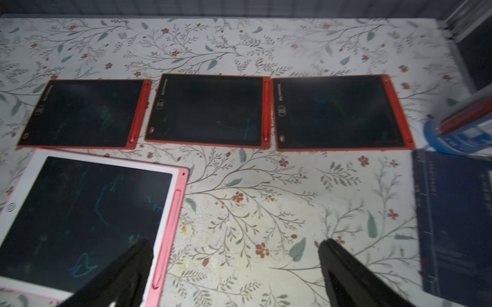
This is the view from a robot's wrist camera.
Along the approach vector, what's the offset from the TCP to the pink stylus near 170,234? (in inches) 4.3 inches.
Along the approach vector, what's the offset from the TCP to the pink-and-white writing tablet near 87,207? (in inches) 5.3 inches.
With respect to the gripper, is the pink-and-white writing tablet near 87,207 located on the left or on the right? Left.
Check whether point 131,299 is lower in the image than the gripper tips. Yes.
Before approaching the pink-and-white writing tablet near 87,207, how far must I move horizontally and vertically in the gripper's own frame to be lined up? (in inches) Left by 9.1 inches / down by 4.0 inches.
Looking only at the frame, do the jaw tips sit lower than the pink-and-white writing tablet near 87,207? Yes.
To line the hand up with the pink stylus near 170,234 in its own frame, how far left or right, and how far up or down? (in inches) Left by 3.9 inches / down by 4.9 inches.
